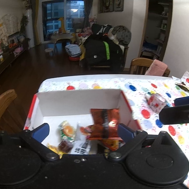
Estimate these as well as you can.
- I'd like the distance from the camera to the white-red packet at 156,103.
- 0.41 m
- What's the camera depth reading for point 98,29?
- 3.05 m
- Which is the more faraway one, point 46,15 or point 44,118?
- point 46,15
- Point 127,22 vs point 36,70: is the first one nearer the camera? Answer yes or no.
- yes
- Please tell me the depth of point 17,71 as seen from the camera.
- 2.04 m
- Checking: how far is point 109,102 from my camera right now?
- 0.37 m
- Roughly how far is point 127,22 from the white-red packet at 156,103 in the actual scene?
- 2.11 m
